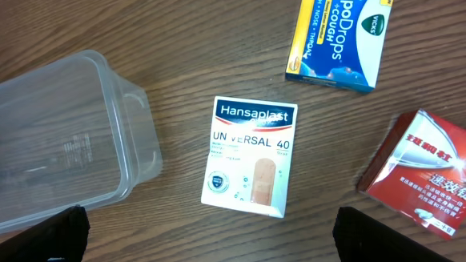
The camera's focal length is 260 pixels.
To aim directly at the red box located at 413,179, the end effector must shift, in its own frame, down.
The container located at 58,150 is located 12.4 inches from the end effector's fingertips.
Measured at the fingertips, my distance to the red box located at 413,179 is 8.4 inches.
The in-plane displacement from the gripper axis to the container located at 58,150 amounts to 7.8 inches to the left and 3.9 inches down.
